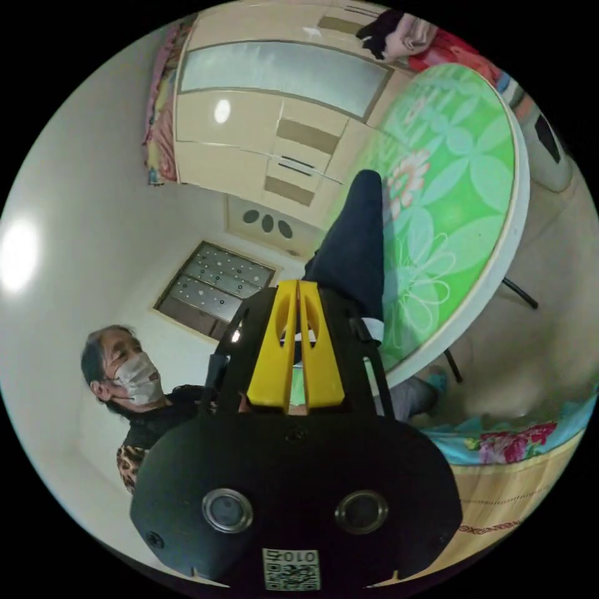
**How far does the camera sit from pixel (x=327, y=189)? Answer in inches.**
50.1 inches.

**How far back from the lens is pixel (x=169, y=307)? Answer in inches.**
94.5 inches.

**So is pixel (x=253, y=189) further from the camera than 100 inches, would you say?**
No.

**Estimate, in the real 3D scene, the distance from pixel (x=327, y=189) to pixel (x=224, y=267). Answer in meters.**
2.331 meters.

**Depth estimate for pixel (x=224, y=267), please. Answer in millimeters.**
2938 millimeters.

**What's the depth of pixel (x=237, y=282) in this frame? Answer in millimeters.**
2917 millimeters.

